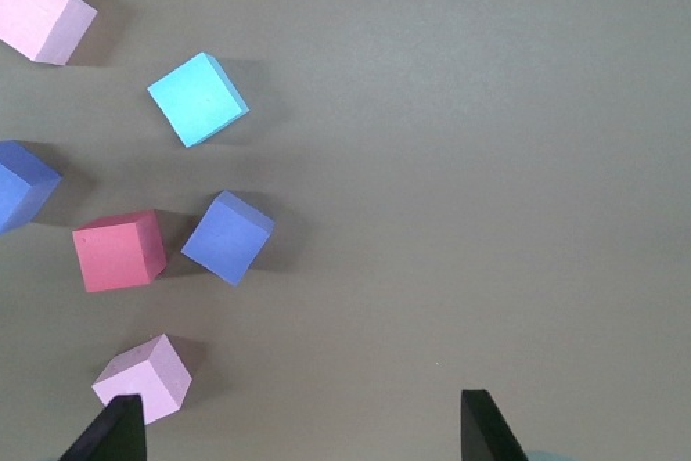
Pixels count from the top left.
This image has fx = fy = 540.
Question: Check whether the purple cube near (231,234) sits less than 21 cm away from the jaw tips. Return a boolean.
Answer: false

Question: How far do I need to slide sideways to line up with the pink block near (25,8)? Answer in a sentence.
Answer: The sideways correction needed to align the end effector with the pink block near (25,8) is 24.8 cm to the left.

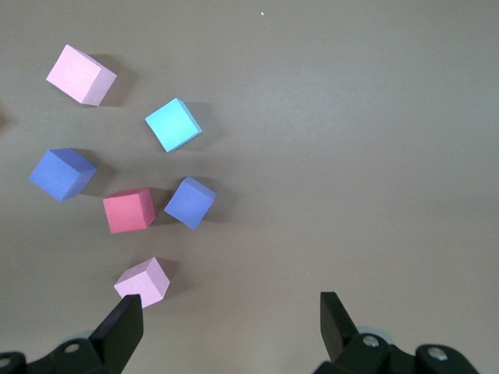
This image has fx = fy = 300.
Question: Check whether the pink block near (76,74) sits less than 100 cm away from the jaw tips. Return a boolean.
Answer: true

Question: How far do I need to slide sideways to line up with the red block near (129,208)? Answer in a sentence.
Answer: The sideways correction needed to align the end effector with the red block near (129,208) is 18.4 cm to the left.

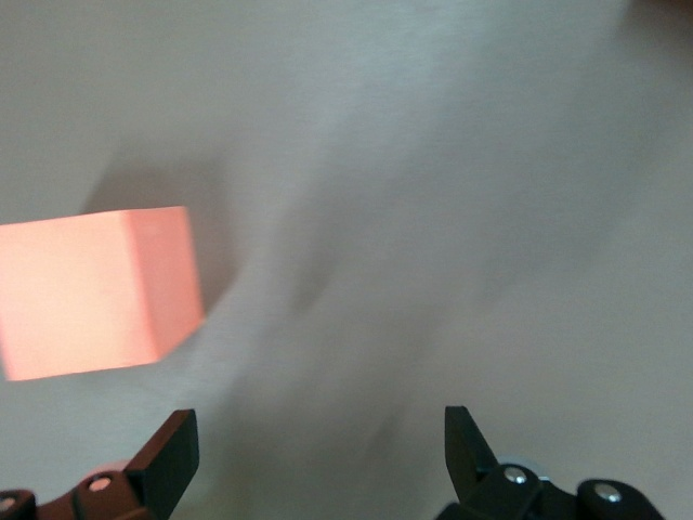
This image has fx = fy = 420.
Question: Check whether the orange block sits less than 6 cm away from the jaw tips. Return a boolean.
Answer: false

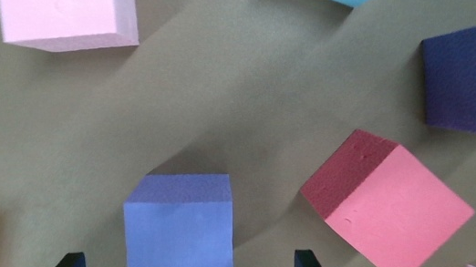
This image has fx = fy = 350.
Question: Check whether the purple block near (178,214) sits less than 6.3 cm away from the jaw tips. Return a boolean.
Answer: true

